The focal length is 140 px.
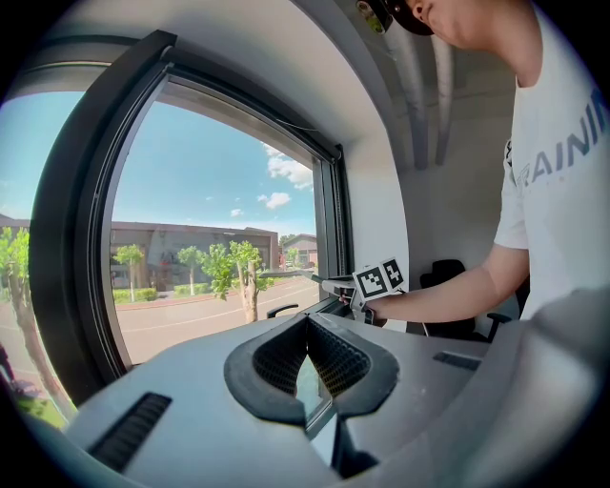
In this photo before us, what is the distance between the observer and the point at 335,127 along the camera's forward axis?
0.606 metres

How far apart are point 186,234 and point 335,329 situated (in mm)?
374

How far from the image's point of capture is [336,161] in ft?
2.361

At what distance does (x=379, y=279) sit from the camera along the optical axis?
9.86 inches

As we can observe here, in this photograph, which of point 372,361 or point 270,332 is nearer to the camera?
point 372,361

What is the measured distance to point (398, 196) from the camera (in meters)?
0.564

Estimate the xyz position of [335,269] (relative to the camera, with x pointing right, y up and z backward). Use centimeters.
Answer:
(15.5, -13.4, -70.0)

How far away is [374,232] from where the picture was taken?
64.2 centimetres

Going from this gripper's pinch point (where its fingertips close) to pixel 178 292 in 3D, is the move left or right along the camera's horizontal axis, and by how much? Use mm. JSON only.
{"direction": "left", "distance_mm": 298}

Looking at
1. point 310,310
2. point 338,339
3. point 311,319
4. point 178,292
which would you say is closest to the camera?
point 338,339

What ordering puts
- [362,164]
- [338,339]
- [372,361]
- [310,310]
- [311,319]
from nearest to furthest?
[372,361], [338,339], [311,319], [310,310], [362,164]

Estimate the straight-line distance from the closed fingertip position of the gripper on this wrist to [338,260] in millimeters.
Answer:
608

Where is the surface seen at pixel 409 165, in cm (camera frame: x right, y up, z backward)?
(111.9, 82.8, -123.8)

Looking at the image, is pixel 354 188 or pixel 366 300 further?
pixel 354 188

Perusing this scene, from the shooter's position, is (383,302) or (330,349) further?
(383,302)

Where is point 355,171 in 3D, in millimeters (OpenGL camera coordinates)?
(267, 380, -699)

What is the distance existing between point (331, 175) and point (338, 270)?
0.495m

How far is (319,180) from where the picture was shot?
751 millimetres

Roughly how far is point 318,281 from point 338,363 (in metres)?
0.347

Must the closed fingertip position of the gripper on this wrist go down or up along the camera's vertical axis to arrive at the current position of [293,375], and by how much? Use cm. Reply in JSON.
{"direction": "down", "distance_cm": 4.1}

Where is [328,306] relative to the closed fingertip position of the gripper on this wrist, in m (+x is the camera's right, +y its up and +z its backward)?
(0.097, -0.234, -0.500)

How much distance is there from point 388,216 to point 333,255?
0.321 meters

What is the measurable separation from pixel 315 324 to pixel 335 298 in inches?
25.58

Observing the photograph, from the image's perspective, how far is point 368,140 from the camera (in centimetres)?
64.1

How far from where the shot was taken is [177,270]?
266 millimetres

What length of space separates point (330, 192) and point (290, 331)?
727 mm

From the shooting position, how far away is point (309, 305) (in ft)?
1.941
